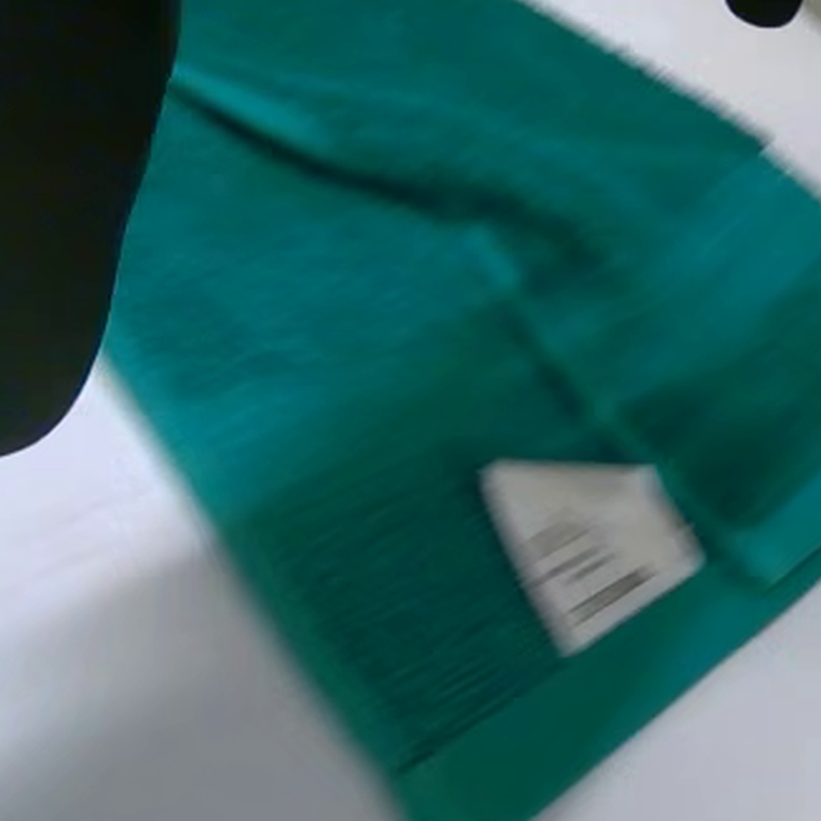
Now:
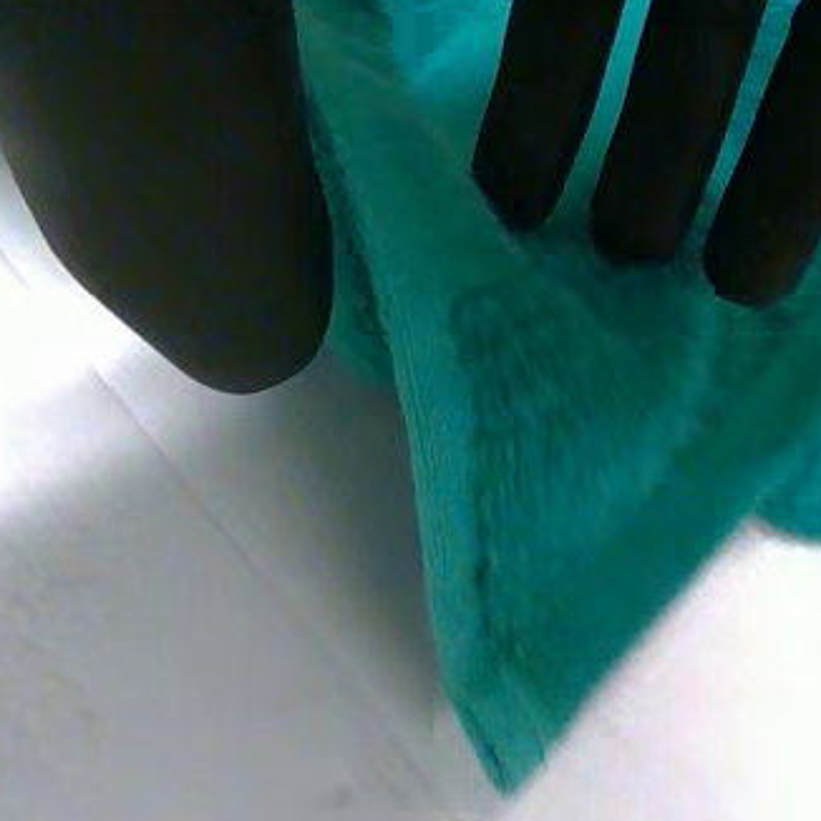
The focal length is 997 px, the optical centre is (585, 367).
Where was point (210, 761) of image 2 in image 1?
[167, 682]
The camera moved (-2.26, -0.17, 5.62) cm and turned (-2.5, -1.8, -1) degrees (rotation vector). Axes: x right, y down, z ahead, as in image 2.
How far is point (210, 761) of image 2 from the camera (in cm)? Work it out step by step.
In image 1: (167, 682)
Lens distortion: small
Without the rotation = (167, 682) rotated by (2.5, 1.8, 1) degrees = (203, 624)
Shift in y = 624 - 761 = -137 px
Pixels from centre = 624 - 367 = 257 px
Depth = (focal length * move down - pixels from centre * move ahead) / shift = (997 * (-0.17) - 257 * 5.62) / (-137) = (-169.49 - 1444.34) / (-137) = -1613.83 / (-137) = 11.8 cm
